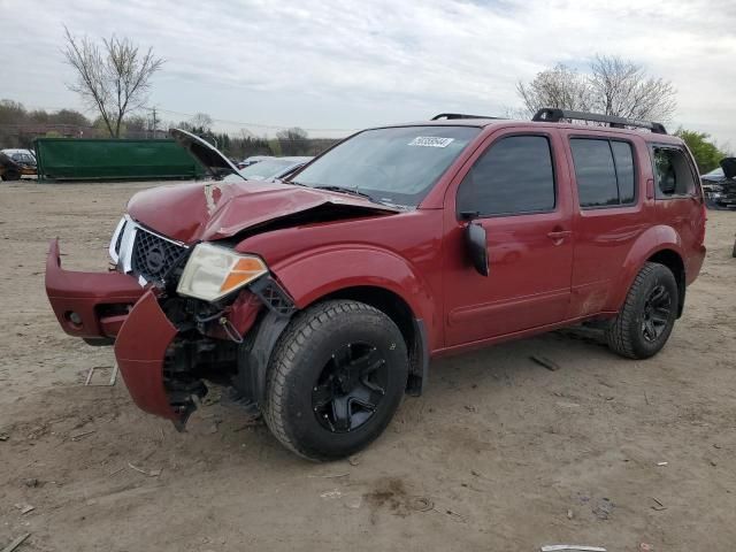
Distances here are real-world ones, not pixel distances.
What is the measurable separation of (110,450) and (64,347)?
69.3 inches

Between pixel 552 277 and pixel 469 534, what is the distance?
6.28 feet

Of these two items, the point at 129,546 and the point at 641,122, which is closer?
the point at 129,546

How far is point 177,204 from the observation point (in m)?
3.32

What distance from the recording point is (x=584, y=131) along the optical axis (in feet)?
14.2

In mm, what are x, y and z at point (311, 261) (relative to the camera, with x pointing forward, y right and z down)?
(2900, -271, -68)

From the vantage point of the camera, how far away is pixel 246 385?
2955mm

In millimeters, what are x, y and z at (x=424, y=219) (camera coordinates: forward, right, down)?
(3330, 311, -311)

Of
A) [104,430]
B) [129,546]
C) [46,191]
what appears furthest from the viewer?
[46,191]

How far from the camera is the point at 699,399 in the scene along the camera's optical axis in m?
4.19

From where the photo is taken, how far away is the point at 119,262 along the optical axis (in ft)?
11.6

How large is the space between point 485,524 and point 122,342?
1.79m

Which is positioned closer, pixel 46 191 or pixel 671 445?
pixel 671 445

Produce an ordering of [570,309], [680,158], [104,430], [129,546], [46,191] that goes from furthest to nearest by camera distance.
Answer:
[46,191]
[680,158]
[570,309]
[104,430]
[129,546]

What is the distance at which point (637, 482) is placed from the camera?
3096 millimetres

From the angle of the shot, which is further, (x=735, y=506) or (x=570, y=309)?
(x=570, y=309)

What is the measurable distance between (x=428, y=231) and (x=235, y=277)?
113 cm

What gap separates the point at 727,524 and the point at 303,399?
6.60 feet

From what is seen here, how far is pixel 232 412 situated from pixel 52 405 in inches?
42.4

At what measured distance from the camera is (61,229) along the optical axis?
1177 cm

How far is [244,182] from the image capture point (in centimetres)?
342

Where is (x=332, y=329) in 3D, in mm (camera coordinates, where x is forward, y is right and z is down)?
(2930, -168, 257)

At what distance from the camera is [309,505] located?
2.81 m
